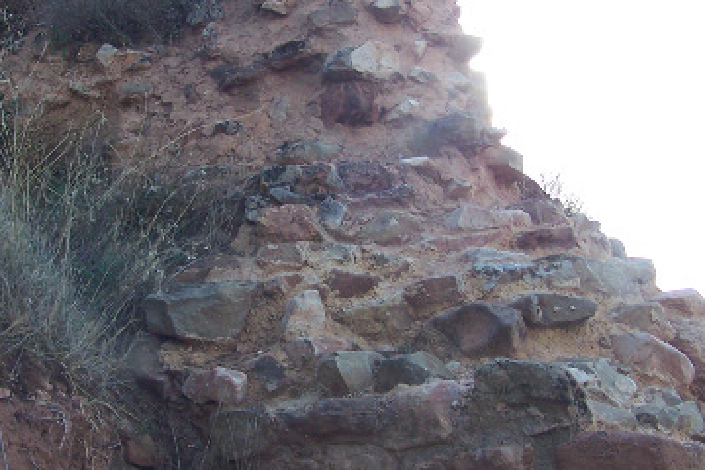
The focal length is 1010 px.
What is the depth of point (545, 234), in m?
3.377
